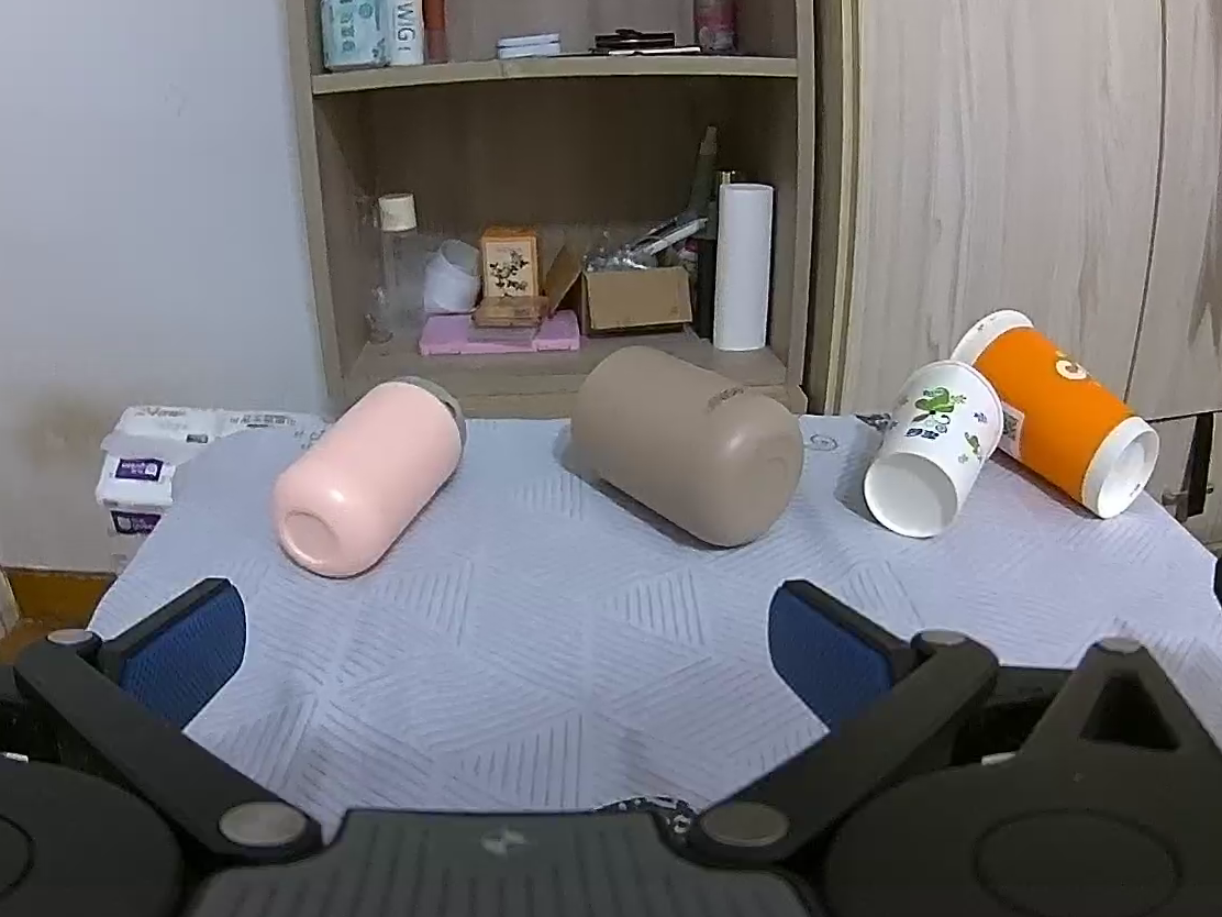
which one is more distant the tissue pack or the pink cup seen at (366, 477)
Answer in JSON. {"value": "tissue pack"}
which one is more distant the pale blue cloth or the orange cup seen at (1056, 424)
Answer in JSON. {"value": "orange cup"}
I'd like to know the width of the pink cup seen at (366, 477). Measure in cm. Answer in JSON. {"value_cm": 6.2}
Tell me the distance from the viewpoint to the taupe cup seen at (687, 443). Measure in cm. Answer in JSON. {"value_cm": 36.9}
